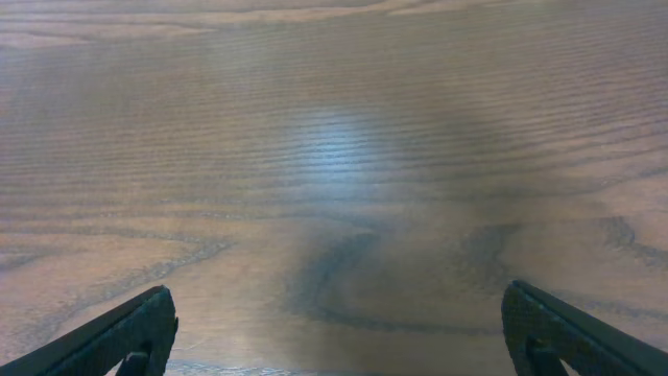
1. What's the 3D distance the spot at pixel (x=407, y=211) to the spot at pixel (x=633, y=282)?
I'd say 11.4 centimetres.
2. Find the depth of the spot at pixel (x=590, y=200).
18.5 centimetres, roughly.
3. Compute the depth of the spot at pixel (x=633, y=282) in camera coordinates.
The depth is 16.5 centimetres.
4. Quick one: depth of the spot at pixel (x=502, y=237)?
That's 17.9 centimetres.
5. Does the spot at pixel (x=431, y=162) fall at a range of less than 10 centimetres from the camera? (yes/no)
No
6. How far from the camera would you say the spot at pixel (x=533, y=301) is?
Roughly 8.1 centimetres from the viewpoint.
